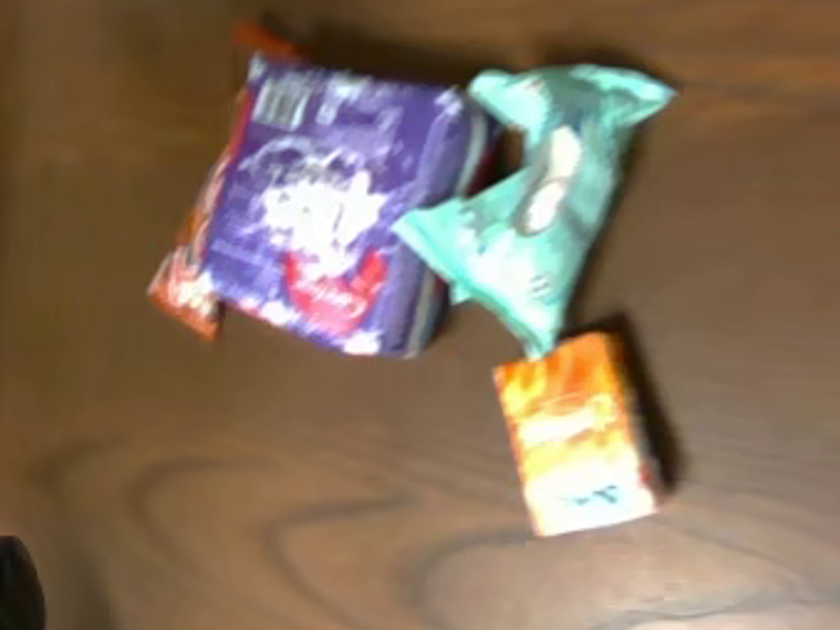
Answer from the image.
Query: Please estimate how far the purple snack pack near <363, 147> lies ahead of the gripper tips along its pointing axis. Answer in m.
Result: 0.279 m
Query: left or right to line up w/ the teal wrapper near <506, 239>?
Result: right
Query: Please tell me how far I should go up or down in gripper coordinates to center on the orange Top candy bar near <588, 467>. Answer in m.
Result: down by 0.128 m
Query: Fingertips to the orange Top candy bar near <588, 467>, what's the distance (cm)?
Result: 24.1 cm
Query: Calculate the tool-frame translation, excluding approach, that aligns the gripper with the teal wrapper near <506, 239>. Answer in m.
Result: right by 0.034 m, down by 0.047 m
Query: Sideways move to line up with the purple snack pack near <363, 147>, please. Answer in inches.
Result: left by 1.1 in
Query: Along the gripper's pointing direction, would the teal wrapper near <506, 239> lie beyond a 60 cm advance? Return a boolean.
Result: false
